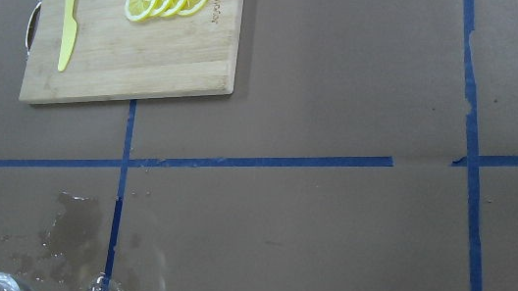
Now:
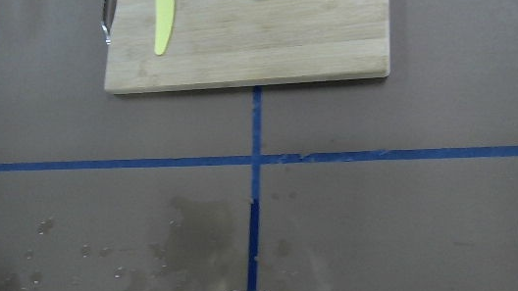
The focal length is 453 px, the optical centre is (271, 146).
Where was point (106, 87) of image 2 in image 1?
[19, 98]
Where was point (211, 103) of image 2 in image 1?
[98, 114]
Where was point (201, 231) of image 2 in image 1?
[77, 223]
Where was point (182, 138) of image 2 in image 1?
[73, 143]
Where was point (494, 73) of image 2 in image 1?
[314, 93]
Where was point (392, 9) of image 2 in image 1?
[243, 35]
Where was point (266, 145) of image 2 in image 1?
[134, 151]
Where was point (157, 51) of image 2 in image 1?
[59, 68]
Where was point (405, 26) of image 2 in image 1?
[251, 50]
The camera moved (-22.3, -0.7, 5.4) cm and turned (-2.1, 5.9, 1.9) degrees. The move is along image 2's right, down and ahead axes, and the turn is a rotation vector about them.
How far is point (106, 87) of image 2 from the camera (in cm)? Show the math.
Same point in image 1: (19, 98)
Lens distortion: small
Without the rotation = (19, 98) rotated by (2.1, -5.9, -1.9) degrees = (-49, 87)
Shift in x = -49 - 106 = -155 px
Pixels from centre = -49 - 271 = -320 px
Depth = (focal length * move right - pixels from centre * move ahead) / shift = (453 * (-22.3) - (-320) * 5.4) / (-155) = (-10101.9 - (-1728)) / (-155) = -8373.9 / (-155) = 54.0 cm
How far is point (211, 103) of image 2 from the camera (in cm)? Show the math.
Same point in image 1: (98, 114)
Lens distortion: small
Without the rotation = (98, 114) rotated by (2.1, -5.9, -1.9) degrees = (40, 102)
Shift in x = 40 - 211 = -171 px
Pixels from centre = 40 - 271 = -231 px
Depth = (focal length * move right - pixels from centre * move ahead) / shift = (453 * (-22.3) - (-231) * 5.4) / (-171) = (-10101.9 - (-1247.4)) / (-171) = -8854.5 / (-171) = 51.8 cm
